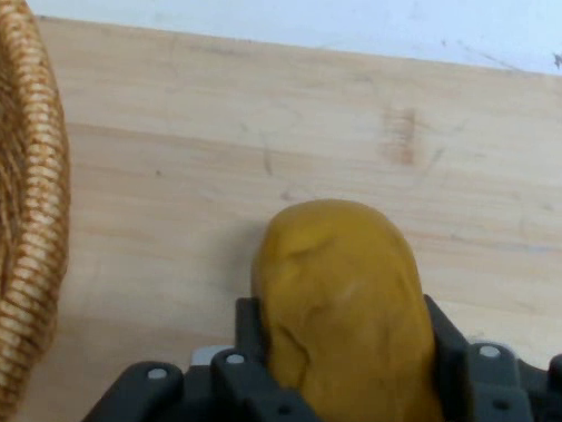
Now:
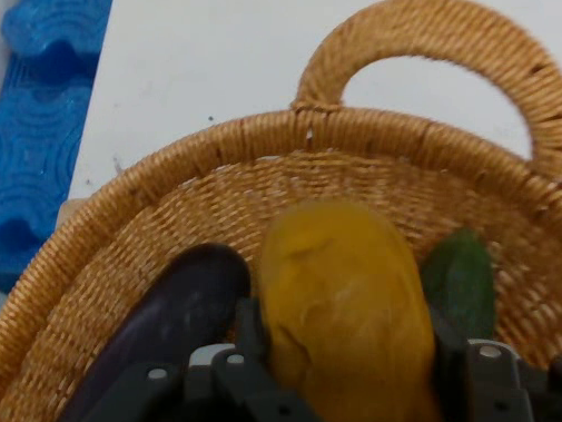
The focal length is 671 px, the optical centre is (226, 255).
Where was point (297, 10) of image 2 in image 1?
out of view
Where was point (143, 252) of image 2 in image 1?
out of view
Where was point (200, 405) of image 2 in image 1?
moved
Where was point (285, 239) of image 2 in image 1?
moved
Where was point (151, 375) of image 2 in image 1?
on the gripper
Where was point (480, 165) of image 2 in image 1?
out of view
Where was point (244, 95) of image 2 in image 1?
out of view
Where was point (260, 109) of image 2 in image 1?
out of view
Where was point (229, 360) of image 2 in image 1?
on the gripper
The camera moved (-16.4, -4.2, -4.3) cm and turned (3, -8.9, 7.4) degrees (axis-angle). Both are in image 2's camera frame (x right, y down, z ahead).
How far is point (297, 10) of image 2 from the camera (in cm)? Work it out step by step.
Match in image 1: out of view, so can't triangulate
Depth: about 40.3 cm
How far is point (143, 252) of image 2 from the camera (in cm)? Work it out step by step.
Match in image 1: out of view, so can't triangulate
Depth: about 30.5 cm
